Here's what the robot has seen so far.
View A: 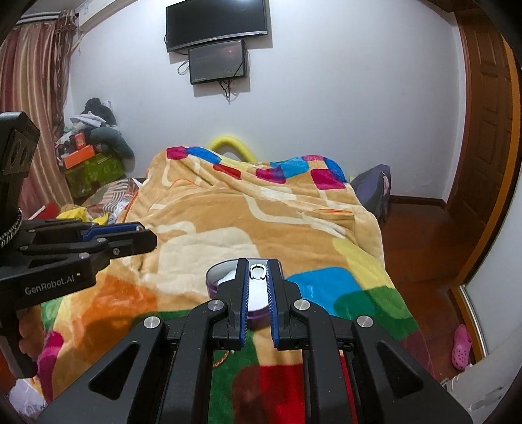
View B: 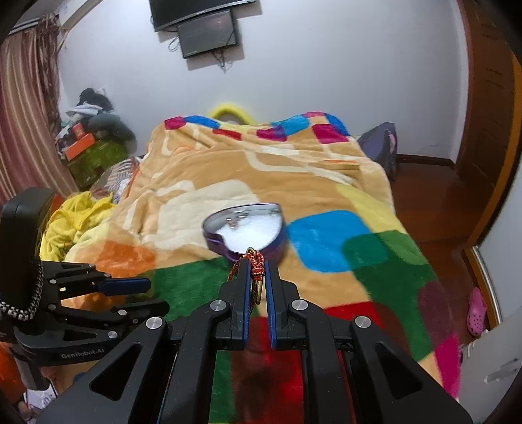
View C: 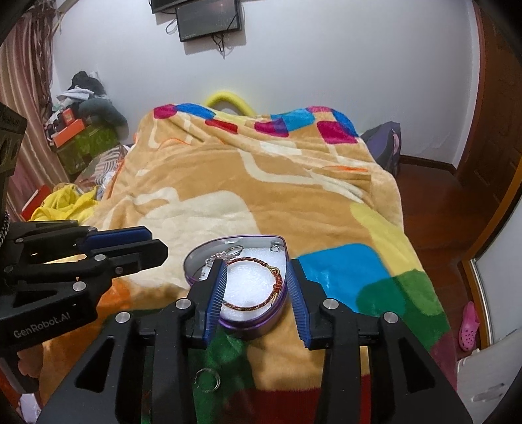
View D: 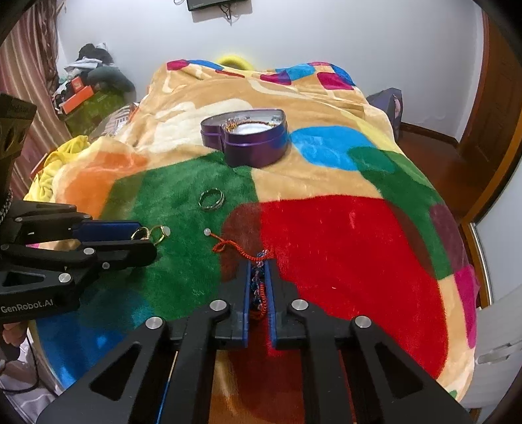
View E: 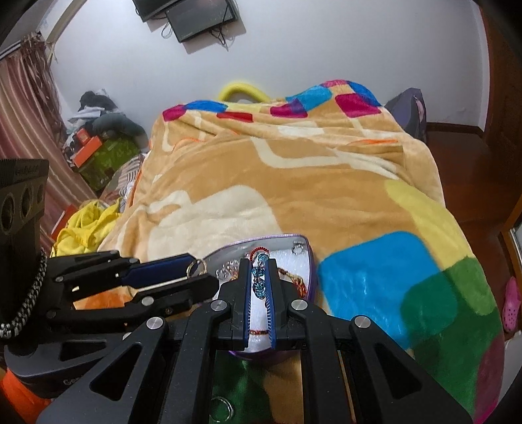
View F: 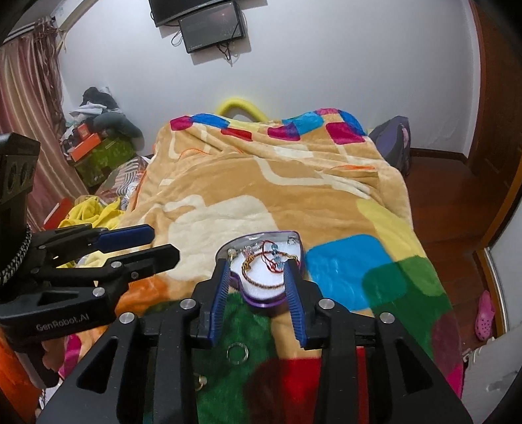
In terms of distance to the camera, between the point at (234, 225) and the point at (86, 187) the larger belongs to the point at (86, 187).
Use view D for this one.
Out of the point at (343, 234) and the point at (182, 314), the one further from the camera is the point at (343, 234).
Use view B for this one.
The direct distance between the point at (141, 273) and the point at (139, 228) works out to 0.11 m.
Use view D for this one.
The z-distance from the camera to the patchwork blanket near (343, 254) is 0.12 m.
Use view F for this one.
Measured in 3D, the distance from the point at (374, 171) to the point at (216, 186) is 0.35 m.
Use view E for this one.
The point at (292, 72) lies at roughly 1.05 m from the camera.
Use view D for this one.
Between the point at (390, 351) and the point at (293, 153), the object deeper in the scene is the point at (293, 153).
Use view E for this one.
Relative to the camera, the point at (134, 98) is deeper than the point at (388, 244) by 1.08 m.
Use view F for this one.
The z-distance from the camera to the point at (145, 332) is 0.06 m.
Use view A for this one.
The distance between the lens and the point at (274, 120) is 1.33 m.
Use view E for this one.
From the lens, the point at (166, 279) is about 0.13 m away.
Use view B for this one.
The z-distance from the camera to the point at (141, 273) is 0.22 m.
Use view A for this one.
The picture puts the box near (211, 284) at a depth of 0.23 m.
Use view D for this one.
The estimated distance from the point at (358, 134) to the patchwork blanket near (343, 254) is 0.19 m.
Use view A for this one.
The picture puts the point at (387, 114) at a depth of 1.17 m.
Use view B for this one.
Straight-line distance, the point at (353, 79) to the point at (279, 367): 1.55 m.
